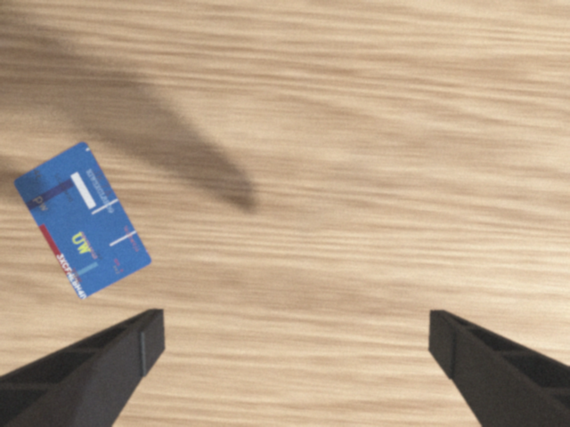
Input: Find out if the card at (82, 221) is farther than 500 millimeters from the camera
Output: no
Input: How far is the point at (191, 281) from me, looking through this camera (millimetres)? Tell me briefly.
Output: 246 millimeters or so.
Input: How far is the point at (564, 217) from me, looking through this camera (millimetres)? Tell me briefly.
Output: 232 millimeters, roughly.
